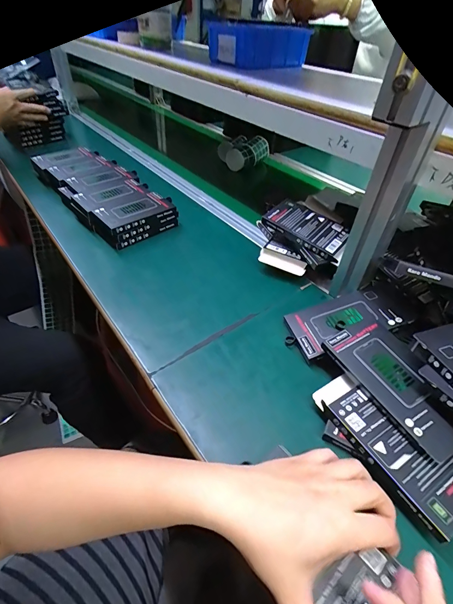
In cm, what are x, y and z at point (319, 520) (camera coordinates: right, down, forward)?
(6.7, 15.8, 22.7)

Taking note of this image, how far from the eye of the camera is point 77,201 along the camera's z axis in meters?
0.613

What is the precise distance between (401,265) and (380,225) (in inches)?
2.56

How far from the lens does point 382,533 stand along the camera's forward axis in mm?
232

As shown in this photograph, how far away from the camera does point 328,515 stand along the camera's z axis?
229 mm

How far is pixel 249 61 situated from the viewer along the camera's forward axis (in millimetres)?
608

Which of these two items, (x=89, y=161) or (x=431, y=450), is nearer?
(x=431, y=450)

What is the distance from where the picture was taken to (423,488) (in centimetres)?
27.5

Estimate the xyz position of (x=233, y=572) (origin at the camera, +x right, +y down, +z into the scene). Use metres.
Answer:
(0.016, 0.626, 0.727)

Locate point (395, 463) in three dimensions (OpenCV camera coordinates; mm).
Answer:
(155, 149, 289)

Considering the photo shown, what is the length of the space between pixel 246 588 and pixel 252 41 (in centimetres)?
113.8

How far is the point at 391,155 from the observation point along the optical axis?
1.124ft

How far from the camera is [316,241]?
48.7 cm

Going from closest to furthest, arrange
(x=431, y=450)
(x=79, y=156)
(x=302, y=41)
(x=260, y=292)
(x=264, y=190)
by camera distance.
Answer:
(x=431, y=450)
(x=260, y=292)
(x=302, y=41)
(x=79, y=156)
(x=264, y=190)

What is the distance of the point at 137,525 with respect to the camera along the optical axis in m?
0.250

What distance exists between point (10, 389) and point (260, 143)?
862 millimetres

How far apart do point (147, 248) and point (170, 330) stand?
197mm

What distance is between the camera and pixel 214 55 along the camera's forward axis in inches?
25.57

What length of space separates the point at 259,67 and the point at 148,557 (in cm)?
86.2

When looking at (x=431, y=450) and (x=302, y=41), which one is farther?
(x=302, y=41)

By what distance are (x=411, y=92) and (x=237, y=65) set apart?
17.85 inches

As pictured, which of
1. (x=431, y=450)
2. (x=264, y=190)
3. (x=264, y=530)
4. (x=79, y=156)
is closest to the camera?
(x=264, y=530)

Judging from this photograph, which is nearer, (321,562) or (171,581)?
(321,562)
